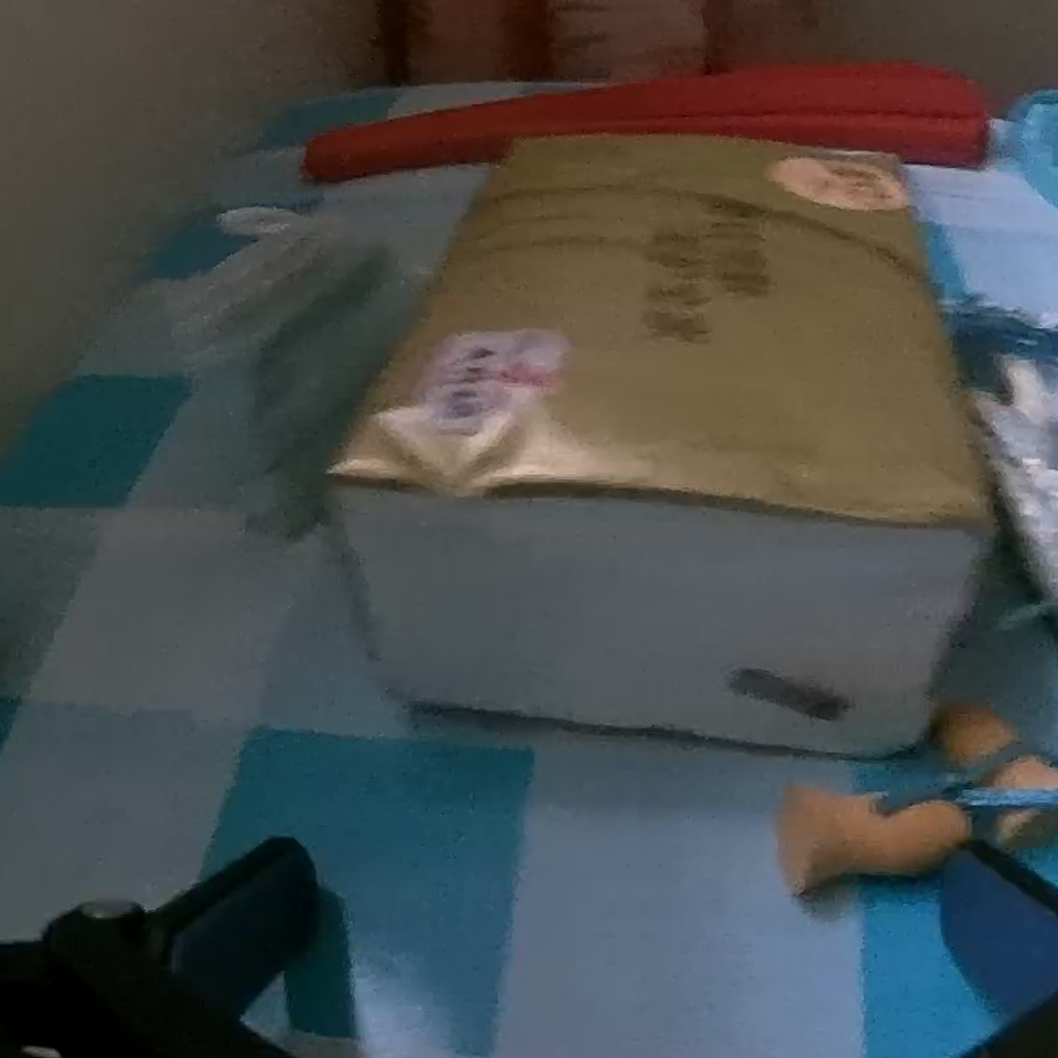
<question>How far does the cardboard box at <663, 469> lie from the point of view of this shot? I need it in inches.</question>
<answer>Approx. 5.0 inches.</answer>
<question>the cardboard box at <663, 469> how wide
I need it in inches.</question>
<answer>Approx. 3.5 inches.</answer>
<question>Measure the straight-line distance from the cardboard box at <663, 469> to the blue cloth at <570, 923>. I need it in inches.</question>
<answer>Approx. 2.8 inches.</answer>
